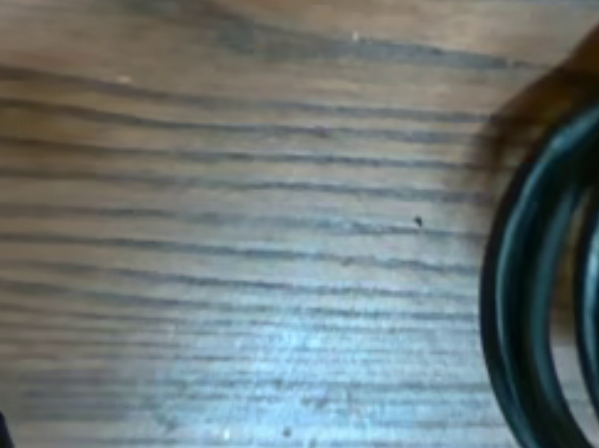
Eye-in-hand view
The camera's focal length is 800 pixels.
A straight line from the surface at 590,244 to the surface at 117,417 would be 3 inches long.
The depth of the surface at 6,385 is 6 inches.
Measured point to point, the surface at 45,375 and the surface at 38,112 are 2 inches apart.
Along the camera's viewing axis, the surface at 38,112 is 5 inches out.
